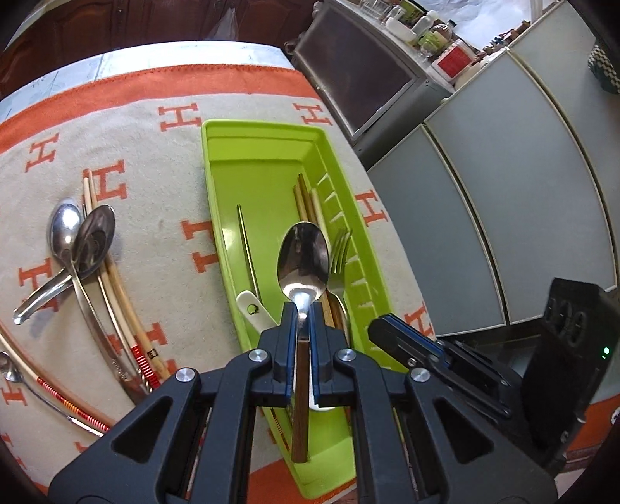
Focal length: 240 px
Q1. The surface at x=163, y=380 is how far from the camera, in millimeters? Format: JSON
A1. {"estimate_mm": 126}

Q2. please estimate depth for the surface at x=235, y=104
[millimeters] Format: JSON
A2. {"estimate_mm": 240}

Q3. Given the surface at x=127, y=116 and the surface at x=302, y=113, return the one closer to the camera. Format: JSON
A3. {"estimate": "surface at x=127, y=116"}

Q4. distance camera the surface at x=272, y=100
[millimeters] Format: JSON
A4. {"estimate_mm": 270}

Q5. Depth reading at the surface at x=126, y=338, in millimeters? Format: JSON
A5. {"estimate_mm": 123}

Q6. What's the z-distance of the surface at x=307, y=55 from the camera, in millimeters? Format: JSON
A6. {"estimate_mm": 742}

